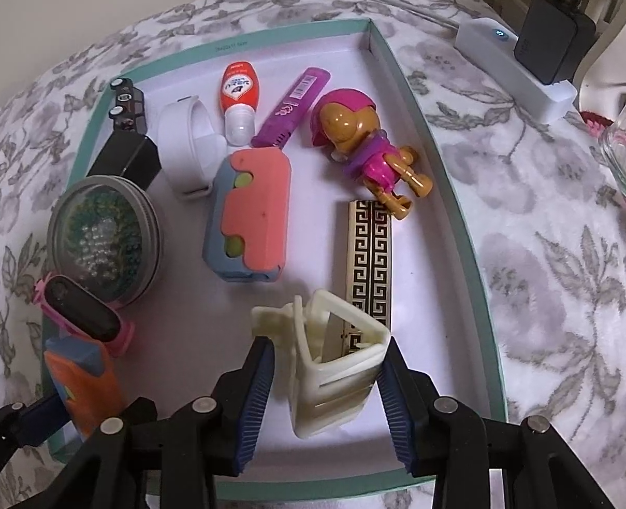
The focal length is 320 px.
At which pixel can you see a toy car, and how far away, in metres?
(127, 107), 0.188 metres

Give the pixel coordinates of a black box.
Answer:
[130, 158]

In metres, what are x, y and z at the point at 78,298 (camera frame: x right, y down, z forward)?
(-0.110, 0.020, 0.118)

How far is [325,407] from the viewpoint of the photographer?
10.0cm

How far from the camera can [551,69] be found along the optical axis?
154 millimetres

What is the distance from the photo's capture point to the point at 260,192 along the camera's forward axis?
0.15 m

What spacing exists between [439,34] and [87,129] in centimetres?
31.9

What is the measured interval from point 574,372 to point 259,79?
0.29 meters

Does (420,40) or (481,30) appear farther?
(420,40)

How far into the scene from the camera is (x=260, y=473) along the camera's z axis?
125 mm

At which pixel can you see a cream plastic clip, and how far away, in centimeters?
(337, 363), 9.4 centimeters

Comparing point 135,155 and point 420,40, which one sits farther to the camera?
point 420,40

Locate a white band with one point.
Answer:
(189, 140)

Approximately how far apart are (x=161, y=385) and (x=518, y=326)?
19.1cm

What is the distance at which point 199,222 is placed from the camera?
0.578ft

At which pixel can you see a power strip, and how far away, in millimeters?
(497, 52), 189 millimeters

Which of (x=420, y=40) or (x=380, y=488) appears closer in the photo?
(x=380, y=488)

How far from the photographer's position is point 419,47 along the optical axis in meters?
0.23

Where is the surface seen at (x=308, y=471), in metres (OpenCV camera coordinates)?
(-0.003, 0.101, 0.124)

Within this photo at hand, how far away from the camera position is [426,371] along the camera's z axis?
0.14 metres

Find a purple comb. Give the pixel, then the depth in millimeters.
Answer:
[290,109], 187 millimeters

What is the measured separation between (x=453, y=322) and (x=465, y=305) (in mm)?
11

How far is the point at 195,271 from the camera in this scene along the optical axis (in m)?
0.17
